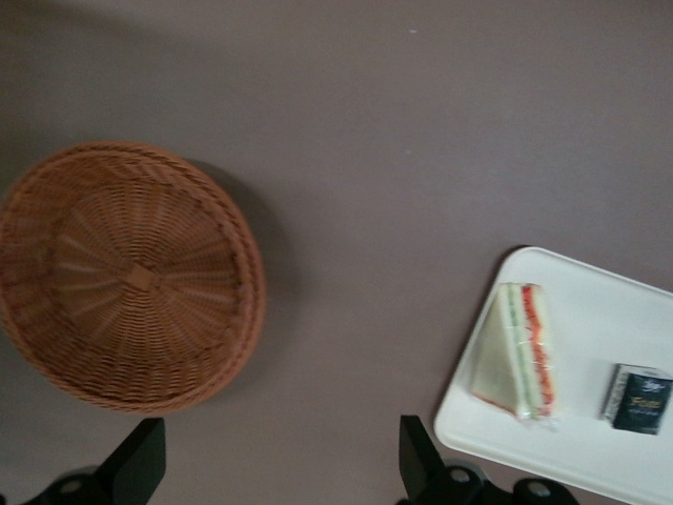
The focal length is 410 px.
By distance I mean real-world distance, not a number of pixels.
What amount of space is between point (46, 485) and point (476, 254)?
2.015ft

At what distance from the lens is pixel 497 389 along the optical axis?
474 mm

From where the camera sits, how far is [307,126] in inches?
17.25

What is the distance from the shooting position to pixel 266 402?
498 mm

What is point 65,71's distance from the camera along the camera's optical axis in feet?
1.42

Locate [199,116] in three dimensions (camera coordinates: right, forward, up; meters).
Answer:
(-0.151, 0.437, 0.152)

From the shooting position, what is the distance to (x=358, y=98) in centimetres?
43.2

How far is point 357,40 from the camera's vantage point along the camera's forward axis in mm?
421

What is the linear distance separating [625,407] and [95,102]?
0.67 m

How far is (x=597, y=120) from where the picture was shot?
432 mm

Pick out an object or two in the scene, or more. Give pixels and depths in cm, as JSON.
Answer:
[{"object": "tray", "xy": [588, 442], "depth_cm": 49.5}, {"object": "basket", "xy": [125, 273], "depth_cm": 45.8}]

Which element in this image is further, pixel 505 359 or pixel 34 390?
pixel 34 390

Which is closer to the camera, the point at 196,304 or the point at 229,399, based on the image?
the point at 196,304

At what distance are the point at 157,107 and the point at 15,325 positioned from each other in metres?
0.28

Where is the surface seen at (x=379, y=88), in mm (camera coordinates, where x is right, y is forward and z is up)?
(42, 430, 178)

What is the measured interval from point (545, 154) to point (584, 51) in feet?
0.35

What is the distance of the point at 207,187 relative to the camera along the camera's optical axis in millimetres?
399

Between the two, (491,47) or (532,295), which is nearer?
(491,47)
